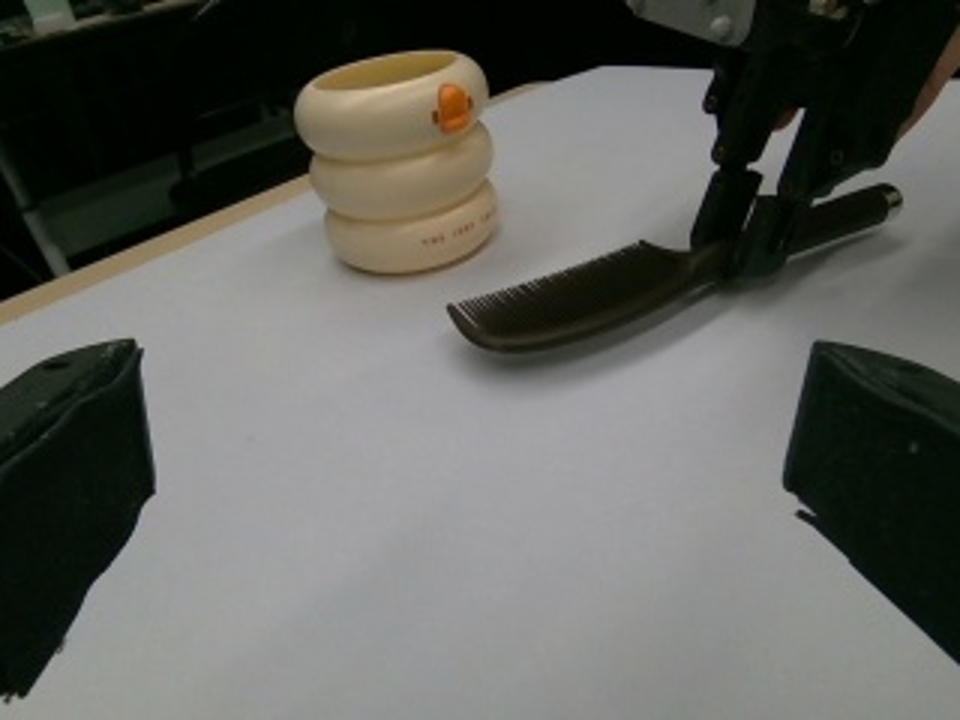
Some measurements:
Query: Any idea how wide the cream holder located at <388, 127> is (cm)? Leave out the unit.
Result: 9.5
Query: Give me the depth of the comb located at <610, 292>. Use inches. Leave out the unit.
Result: 11.2
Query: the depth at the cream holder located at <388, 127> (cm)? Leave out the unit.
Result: 31.2
